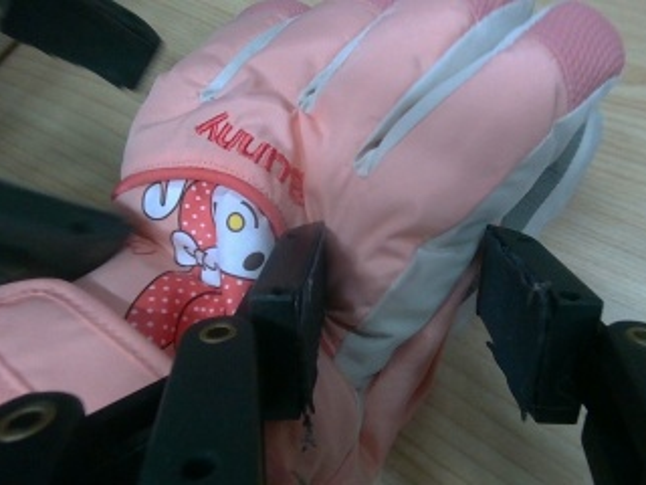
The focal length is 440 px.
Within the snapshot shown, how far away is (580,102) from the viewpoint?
0.266 feet

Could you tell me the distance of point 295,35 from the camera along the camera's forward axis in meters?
0.10

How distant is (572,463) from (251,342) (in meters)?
0.11

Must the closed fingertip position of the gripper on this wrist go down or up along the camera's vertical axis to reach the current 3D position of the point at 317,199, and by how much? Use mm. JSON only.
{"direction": "up", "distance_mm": 18}

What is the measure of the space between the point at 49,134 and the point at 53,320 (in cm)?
16.0

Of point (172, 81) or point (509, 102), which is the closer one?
point (509, 102)

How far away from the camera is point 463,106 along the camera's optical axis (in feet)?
0.26

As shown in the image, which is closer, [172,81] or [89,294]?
[89,294]

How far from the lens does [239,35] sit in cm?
11.1

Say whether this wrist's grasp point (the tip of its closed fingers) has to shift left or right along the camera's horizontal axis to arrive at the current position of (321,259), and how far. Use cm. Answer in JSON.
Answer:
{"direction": "left", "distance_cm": 1.9}

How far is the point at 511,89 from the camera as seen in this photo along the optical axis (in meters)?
0.08

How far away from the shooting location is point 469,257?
0.09 meters

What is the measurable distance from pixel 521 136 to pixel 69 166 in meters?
0.19

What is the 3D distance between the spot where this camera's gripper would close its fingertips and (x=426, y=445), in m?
0.06

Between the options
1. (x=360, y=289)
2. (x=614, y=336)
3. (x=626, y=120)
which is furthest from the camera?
(x=626, y=120)

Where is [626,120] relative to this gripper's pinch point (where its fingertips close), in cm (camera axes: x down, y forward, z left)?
(-5.5, 4.4, -9.6)

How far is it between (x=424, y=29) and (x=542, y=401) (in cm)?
7.1

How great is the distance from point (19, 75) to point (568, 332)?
0.26m

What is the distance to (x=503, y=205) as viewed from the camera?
0.09 metres

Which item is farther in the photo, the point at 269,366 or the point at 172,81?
the point at 172,81

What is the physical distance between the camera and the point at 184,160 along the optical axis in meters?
0.10

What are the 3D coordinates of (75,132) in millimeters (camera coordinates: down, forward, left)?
(-49, 204, 109)

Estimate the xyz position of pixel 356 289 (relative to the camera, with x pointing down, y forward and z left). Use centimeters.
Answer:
(1.0, 9.2, -0.7)

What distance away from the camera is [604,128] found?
0.16m

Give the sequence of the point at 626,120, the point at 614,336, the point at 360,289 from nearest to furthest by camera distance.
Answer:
the point at 614,336, the point at 360,289, the point at 626,120

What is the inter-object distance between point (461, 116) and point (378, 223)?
26mm

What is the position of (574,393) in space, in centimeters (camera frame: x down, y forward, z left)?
(2.5, 7.0, -4.2)
